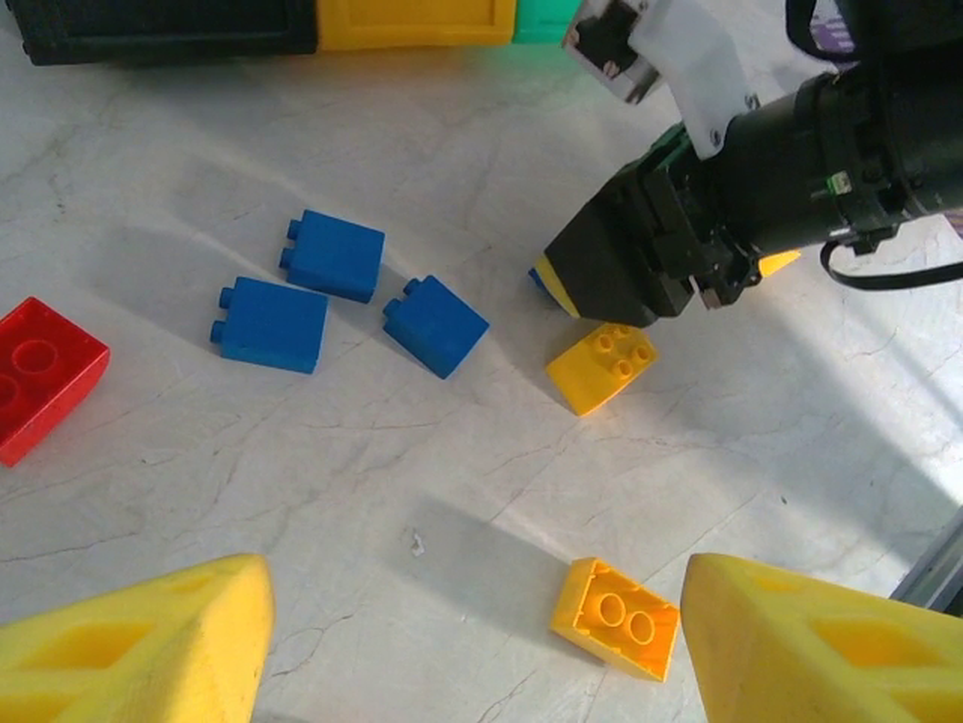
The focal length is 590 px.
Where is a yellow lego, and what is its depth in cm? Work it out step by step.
Position in the image: (607, 613)
Edge pixels: (563, 587), (671, 649)
Size in pixels = √((671 − 563)² + (649 − 587)²) = 125 px
Real size ≈ 5.1 cm
Distance = focal length × real size / size in pixels = 590 × 5.1 / 125 = 24.1 cm
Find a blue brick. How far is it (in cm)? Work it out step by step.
Position in the image: (273, 327)
Edge pixels: (228, 316), (322, 335)
Size in pixels = √((322 − 228)² + (335 − 316)²) = 96 px
Real size ≈ 3.8 cm
Distance = focal length × real size / size in pixels = 590 × 3.8 / 96 = 23.4 cm
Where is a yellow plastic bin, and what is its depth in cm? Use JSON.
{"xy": [352, 23], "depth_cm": 29.1}
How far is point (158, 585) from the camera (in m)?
0.08
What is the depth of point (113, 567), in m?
0.20
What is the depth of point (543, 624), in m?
0.26
